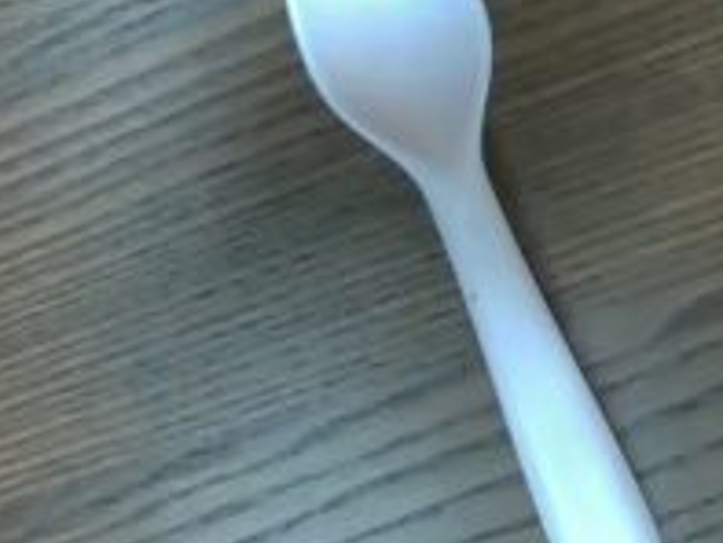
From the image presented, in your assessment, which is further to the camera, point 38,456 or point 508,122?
point 38,456

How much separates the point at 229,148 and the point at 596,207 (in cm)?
7.1

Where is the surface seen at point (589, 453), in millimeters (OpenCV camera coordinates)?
(46, 37, 240)

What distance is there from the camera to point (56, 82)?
22.1 cm

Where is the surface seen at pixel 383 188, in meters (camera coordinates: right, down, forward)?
(0.004, -0.016, 0.228)

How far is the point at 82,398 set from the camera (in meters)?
0.244

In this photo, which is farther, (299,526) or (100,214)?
(299,526)

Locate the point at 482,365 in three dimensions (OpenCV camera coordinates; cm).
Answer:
(2.5, 1.9, 24.1)

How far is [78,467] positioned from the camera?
0.250 meters

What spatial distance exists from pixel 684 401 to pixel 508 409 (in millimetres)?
37

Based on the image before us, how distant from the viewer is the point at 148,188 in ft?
0.748

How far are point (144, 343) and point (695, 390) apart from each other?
0.112 meters

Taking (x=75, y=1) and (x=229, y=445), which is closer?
(x=75, y=1)

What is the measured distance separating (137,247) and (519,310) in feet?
0.245

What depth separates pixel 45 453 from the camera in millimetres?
249

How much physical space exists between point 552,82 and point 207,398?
3.67 inches

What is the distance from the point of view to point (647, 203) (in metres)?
0.229

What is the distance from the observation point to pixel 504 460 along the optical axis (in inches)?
9.81

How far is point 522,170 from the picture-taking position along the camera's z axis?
0.226 m

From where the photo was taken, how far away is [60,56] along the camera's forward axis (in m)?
0.219

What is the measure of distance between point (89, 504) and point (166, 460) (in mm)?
20
